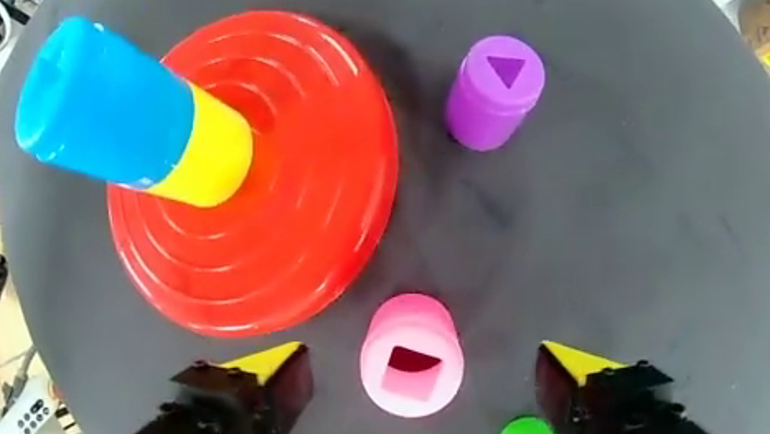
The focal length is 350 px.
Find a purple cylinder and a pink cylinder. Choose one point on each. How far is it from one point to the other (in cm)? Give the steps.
Purple cylinder: at (498, 83), depth ≈ 11.7 cm
Pink cylinder: at (411, 350), depth ≈ 11.2 cm
Offset in the image plane ≈ 9.8 cm
Depth offset = 11.7 - 11.2 = 0.5 cm
Straight-line distance = √(offset in the image plane² + depth offset²) = √(9.8² + 0.5²) = 9.8 cm
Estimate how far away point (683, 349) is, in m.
0.17
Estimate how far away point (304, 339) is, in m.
0.16
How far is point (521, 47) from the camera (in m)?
0.12
